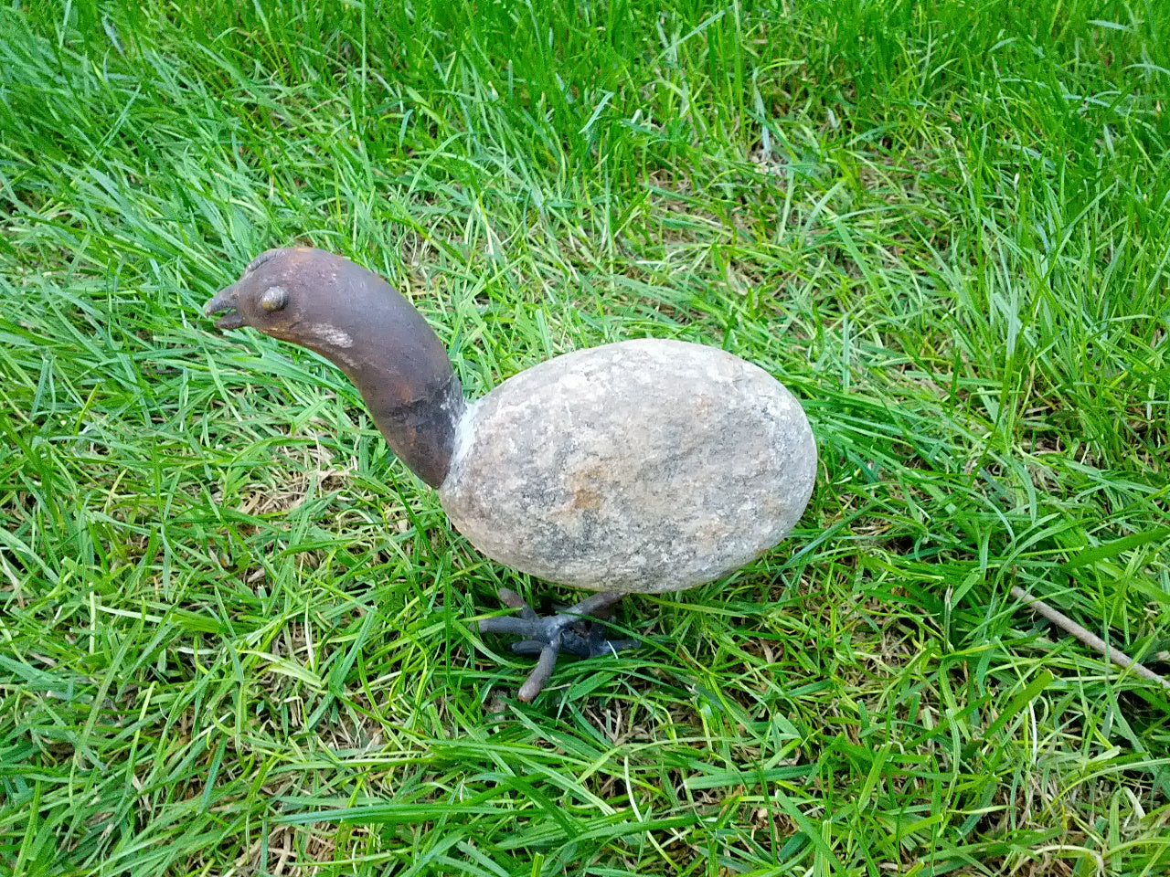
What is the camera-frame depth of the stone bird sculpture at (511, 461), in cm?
37.4
